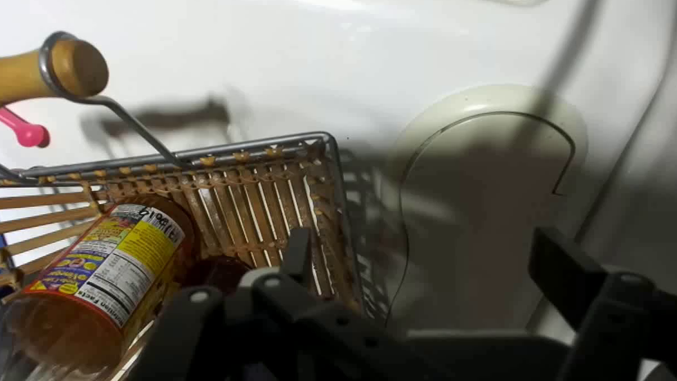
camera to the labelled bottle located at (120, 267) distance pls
Roughly 26.1 cm.
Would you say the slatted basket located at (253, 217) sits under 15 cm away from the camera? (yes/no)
No.
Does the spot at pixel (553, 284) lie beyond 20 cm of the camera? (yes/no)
No.
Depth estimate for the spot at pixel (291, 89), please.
Roughly 29.5 cm.
